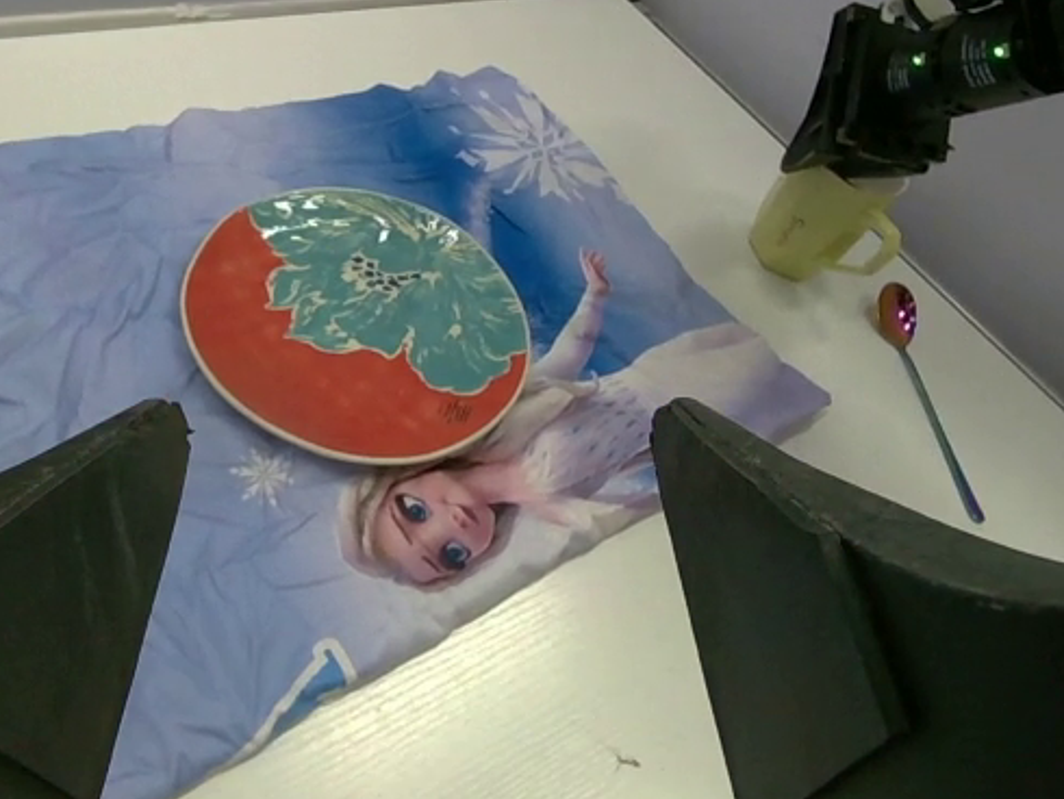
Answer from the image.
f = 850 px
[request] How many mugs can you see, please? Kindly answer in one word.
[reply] One
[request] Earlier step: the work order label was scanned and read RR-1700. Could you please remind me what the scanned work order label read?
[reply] The work order label read RR-1700.
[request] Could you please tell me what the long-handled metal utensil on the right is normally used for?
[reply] Stirring or scooping food and drinks
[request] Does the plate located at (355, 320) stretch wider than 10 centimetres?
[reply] Yep
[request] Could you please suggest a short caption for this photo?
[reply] Tabletop scene before a robot gripper
